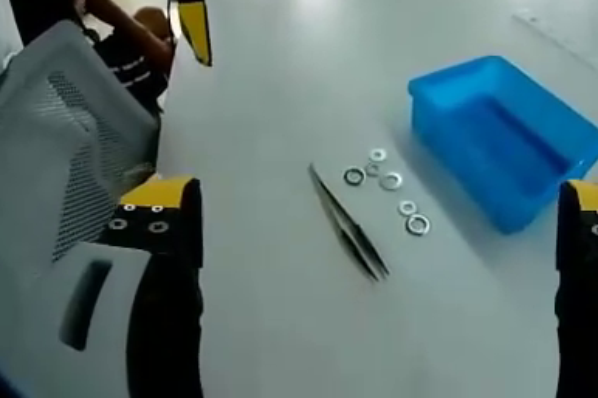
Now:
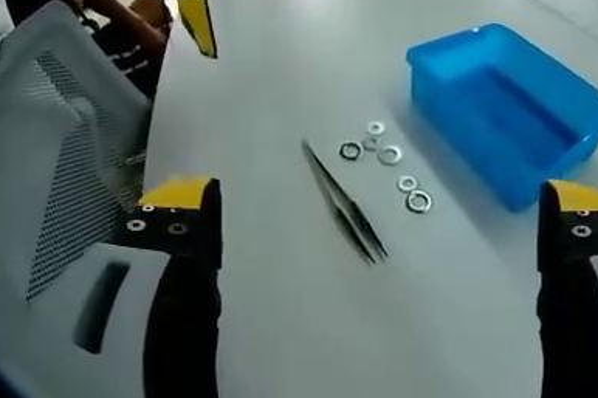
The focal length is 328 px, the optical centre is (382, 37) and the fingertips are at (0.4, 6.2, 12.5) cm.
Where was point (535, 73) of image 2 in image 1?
[530, 104]
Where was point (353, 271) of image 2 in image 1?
[357, 290]
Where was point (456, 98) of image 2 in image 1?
[455, 127]
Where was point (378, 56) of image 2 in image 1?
[379, 80]
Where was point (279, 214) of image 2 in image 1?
[286, 235]
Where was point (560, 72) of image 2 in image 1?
[553, 103]
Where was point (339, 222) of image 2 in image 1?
[344, 243]
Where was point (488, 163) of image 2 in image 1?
[484, 189]
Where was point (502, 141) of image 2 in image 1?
[498, 169]
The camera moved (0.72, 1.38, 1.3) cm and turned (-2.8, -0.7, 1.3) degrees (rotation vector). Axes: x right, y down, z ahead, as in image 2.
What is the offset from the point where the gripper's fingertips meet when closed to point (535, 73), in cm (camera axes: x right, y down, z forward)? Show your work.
Match in image 1: (530, 104)
Lens distortion: too large to triangulate
Estimated depth ≈ 29.7 cm
Right of the camera ≈ 15.0 cm
Down from the camera ≈ 3.5 cm
From the fingertips = (right, down, depth) − fingertips = (15.0, 3.5, 29.7) − (0.4, 6.2, 12.5) = (14.6, -2.7, 17.2) cm
Would the fingertips close on that exact spot? no
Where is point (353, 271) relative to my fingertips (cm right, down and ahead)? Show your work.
Match in image 1: (357, 290)
Lens distortion: too large to triangulate
Estimated depth ≈ 16.7 cm
Right of the camera ≈ -1.8 cm
Down from the camera ≈ 14.7 cm
From the fingertips = (right, down, depth) − fingertips = (-1.8, 14.7, 16.7) − (0.4, 6.2, 12.5) = (-2.2, 8.5, 4.2) cm
Would the fingertips close on that exact spot? no
